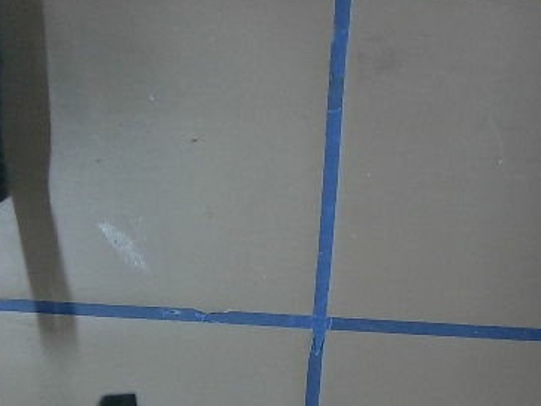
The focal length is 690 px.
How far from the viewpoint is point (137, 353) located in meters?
0.518

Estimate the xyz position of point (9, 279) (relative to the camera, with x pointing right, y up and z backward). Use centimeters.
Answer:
(-18.6, -5.4, -50.4)

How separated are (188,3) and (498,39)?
20.0 centimetres

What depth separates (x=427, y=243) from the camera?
0.479m

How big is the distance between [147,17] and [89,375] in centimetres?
26.7

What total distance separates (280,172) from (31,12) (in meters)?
0.193

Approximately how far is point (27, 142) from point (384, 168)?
9.55 inches

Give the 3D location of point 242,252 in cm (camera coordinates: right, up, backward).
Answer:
(-2.0, -3.5, -48.8)

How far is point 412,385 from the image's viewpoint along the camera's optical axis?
1.688ft

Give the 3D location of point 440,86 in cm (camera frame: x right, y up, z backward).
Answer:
(11.1, 7.6, -44.4)

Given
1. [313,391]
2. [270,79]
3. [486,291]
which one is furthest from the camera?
[313,391]

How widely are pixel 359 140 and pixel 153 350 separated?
21.6 cm

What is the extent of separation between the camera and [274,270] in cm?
49.1

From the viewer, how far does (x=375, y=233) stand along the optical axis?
0.478 meters

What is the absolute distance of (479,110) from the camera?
1.468ft

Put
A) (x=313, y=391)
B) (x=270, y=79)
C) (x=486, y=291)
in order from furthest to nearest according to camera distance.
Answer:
(x=313, y=391) → (x=486, y=291) → (x=270, y=79)

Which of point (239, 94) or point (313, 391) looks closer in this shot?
point (239, 94)

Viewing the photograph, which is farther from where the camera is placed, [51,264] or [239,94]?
[51,264]

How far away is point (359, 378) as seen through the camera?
1.689 feet

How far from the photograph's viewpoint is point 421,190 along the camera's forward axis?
467mm

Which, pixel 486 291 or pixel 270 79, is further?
pixel 486 291

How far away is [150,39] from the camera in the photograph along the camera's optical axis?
1.459ft

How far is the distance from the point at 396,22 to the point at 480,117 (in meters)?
0.085
